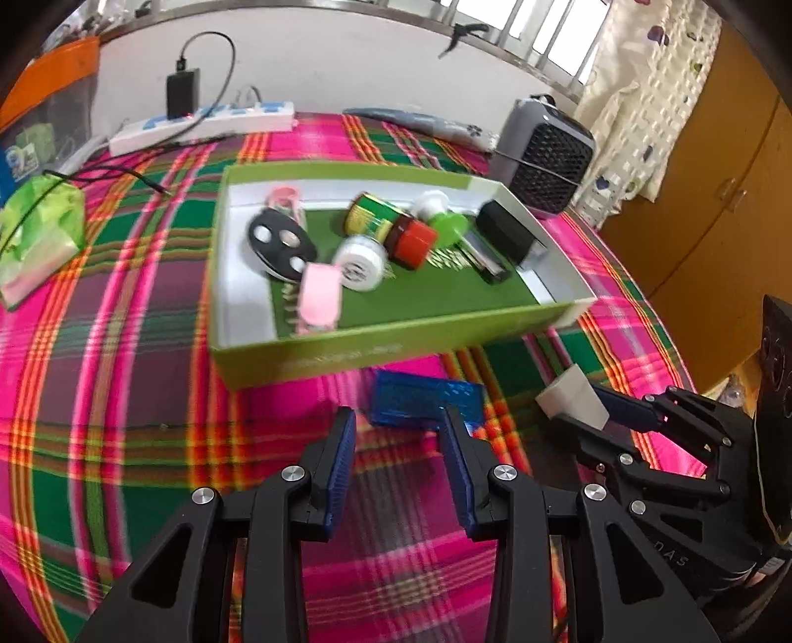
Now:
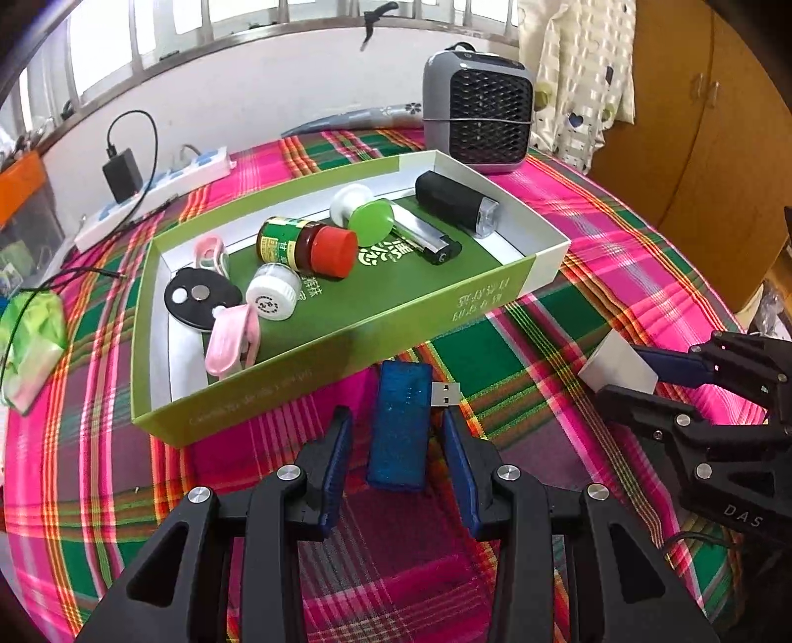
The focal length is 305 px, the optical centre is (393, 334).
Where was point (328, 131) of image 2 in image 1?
[389, 123]
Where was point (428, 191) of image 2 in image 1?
[494, 219]
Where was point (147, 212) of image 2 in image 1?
[197, 138]
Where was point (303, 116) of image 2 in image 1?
[366, 100]
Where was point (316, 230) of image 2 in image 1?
[409, 220]
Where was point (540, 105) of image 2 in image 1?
hidden
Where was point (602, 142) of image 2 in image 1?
[618, 210]
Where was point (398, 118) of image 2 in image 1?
[458, 135]
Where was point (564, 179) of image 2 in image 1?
[587, 240]
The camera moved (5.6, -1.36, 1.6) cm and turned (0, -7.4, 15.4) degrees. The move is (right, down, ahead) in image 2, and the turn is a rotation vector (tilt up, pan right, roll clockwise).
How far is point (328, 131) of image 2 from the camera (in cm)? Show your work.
Same point in image 1: (389, 123)
Lens distortion: too large to triangulate
Depth ≈ 38.6 cm
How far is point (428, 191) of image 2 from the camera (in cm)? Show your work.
Same point in image 1: (494, 219)
Lens distortion: too large to triangulate
Depth ≈ 20.6 cm
